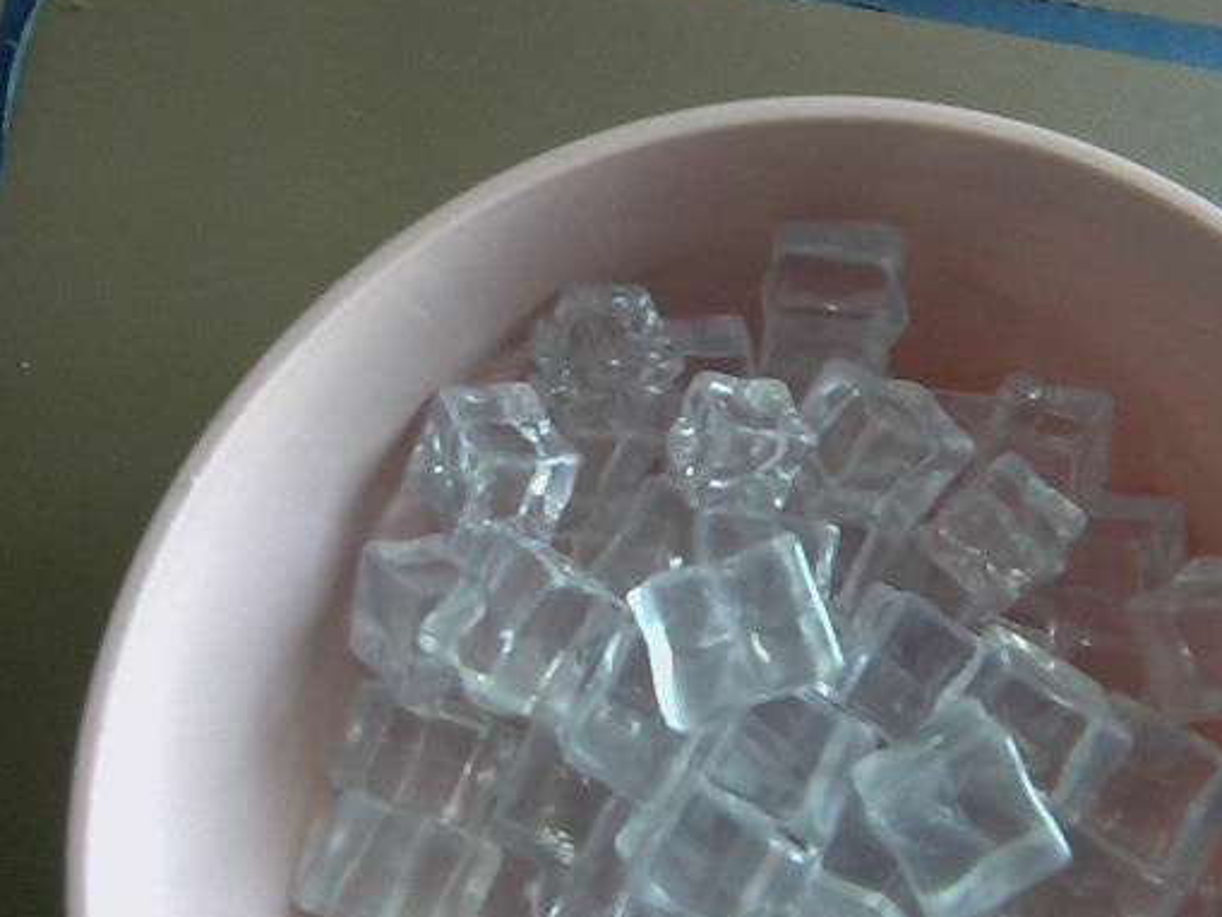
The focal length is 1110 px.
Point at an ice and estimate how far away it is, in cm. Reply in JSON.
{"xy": [738, 630], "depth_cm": 16.5}
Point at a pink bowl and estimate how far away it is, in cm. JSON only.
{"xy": [1069, 265], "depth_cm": 17.8}
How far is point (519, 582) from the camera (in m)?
0.181
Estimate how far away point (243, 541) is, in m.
0.162
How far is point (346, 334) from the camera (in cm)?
15.6
